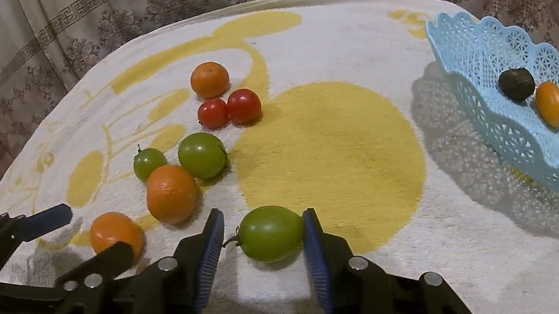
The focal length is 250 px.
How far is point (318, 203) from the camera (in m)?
0.15
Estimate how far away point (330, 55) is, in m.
0.26
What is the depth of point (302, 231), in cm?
11.5
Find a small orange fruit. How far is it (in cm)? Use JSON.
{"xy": [172, 190], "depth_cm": 14.6}
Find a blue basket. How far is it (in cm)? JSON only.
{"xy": [459, 37], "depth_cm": 16.3}
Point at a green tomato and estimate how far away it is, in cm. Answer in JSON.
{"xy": [202, 155], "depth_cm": 16.9}
